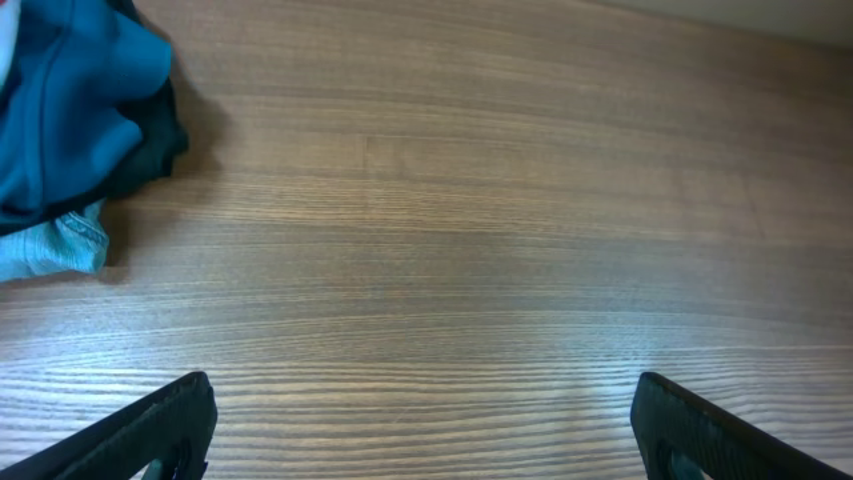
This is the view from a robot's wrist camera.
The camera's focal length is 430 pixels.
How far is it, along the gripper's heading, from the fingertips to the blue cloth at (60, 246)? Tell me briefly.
About 19 cm.

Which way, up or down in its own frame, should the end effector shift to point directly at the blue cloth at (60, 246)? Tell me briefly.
Move the gripper down.

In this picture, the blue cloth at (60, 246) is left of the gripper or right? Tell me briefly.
Left, that's it.

